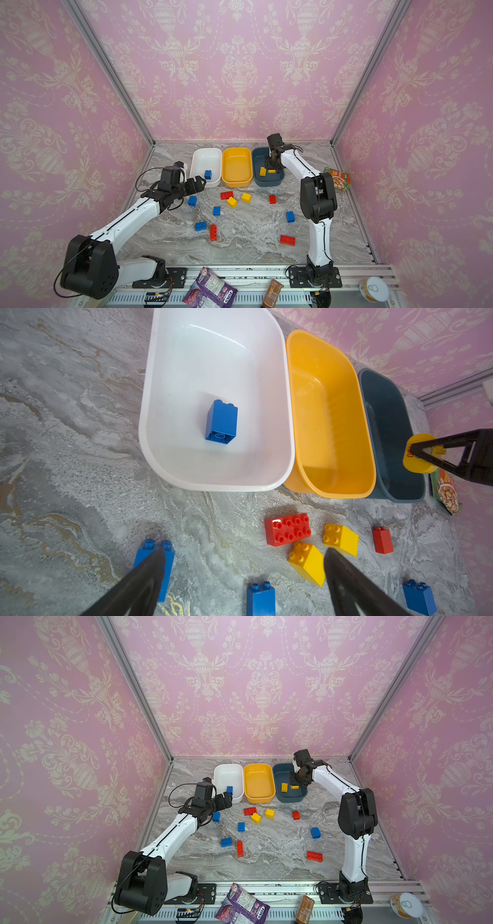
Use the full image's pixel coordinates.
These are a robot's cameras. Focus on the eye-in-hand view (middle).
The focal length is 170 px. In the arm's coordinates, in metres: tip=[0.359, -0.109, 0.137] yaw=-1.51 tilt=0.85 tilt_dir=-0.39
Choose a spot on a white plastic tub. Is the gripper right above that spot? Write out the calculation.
White plastic tub: pixel (213, 361)
Spot straight below the gripper: (195, 534)
Offset right in the picture ≈ 0.010 m
Offset up in the picture ≈ 0.227 m
Picture right, in the arm's axes = (cos(yaw), sin(yaw)) = (cos(-1.51), sin(-1.51)) = (0.061, -0.998)
Picture up, in the arm's axes = (-sin(yaw), cos(yaw)) = (0.998, 0.061)
Move = offset right · picture right + offset up · picture up = 0.010 · (0.061, -0.998) + 0.227 · (0.998, 0.061) = (0.227, 0.004) m
Target = tip + move = (0.359, -0.109) + (0.227, 0.004) = (0.586, -0.105) m
Distance to move = √(0.227² + 0.004²) = 0.227 m
Lined up (within 0.02 m)? 0.227 ≥ 0.02, so no
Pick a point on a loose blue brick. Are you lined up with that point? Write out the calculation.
Loose blue brick: pixel (143, 548)
Spot straight below the gripper: (195, 534)
Offset right in the picture ≈ -0.051 m
Offset up in the picture ≈ -0.006 m
Picture right, in the arm's axes = (cos(yaw), sin(yaw)) = (cos(-1.51), sin(-1.51)) = (0.061, -0.998)
Picture up, in the arm's axes = (-sin(yaw), cos(yaw)) = (0.998, 0.061)
Move = offset right · picture right + offset up · picture up = -0.051 · (0.061, -0.998) + (-0.006) · (0.998, 0.061) = (-0.009, 0.051) m
Target = tip + move = (0.359, -0.109) + (-0.009, 0.051) = (0.350, -0.058) m
Distance to move = √((-0.009)² + 0.051²) = 0.052 m
Lined up (within 0.02 m)? 0.052 ≥ 0.02, so no
